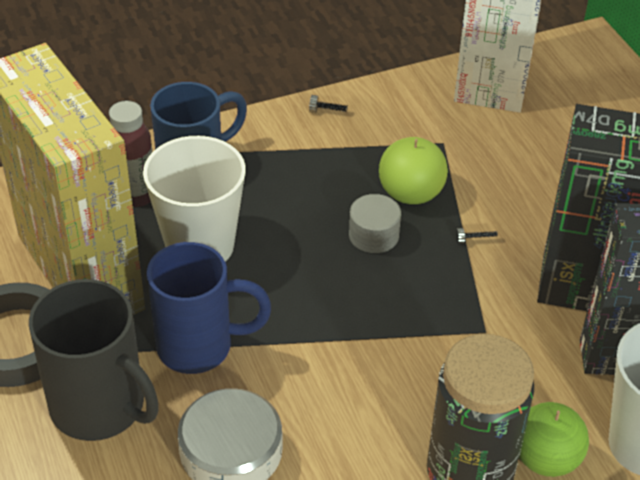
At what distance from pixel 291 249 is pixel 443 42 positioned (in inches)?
67.13

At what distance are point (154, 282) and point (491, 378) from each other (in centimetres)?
31.1

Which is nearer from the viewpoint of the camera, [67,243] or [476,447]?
[476,447]

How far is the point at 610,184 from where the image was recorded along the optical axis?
3.448ft

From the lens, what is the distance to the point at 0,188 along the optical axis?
4.151 ft

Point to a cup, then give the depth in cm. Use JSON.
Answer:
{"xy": [192, 182], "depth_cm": 120.1}

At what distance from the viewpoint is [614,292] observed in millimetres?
1037

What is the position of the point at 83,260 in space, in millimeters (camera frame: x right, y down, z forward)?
(-200, 17, 1069)

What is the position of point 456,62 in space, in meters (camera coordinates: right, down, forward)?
(0.153, -0.199, 1.416)

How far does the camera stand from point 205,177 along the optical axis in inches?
47.16

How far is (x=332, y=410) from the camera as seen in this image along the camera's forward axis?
1.086 metres

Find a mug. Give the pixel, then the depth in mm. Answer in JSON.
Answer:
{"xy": [95, 379], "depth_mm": 1002}

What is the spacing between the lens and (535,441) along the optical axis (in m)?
1.012

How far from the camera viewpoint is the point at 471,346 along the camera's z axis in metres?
0.957

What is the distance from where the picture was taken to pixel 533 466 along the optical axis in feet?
3.349

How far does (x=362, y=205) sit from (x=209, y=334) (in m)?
0.219

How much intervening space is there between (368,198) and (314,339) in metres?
0.159

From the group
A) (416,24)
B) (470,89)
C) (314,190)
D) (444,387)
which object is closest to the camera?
(444,387)

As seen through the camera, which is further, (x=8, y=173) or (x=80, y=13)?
(x=80, y=13)
